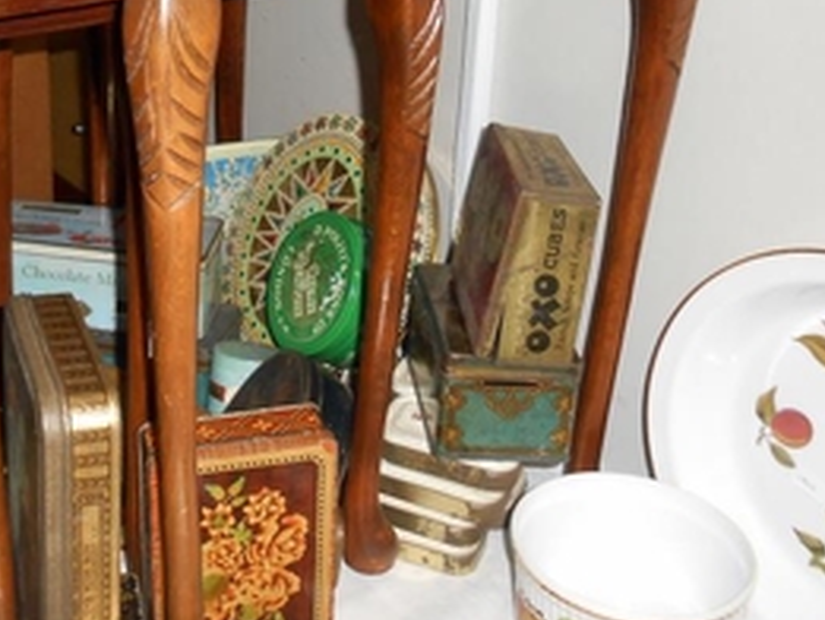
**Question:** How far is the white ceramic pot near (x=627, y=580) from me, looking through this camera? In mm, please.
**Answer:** 913 millimeters

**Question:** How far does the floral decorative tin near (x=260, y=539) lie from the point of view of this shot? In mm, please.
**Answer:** 856 millimeters

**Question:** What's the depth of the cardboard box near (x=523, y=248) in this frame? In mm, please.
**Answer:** 933 millimeters

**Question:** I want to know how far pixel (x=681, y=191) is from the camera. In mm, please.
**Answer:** 980 millimeters

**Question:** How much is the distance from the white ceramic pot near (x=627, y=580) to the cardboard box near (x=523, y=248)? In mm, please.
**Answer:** 189 millimeters

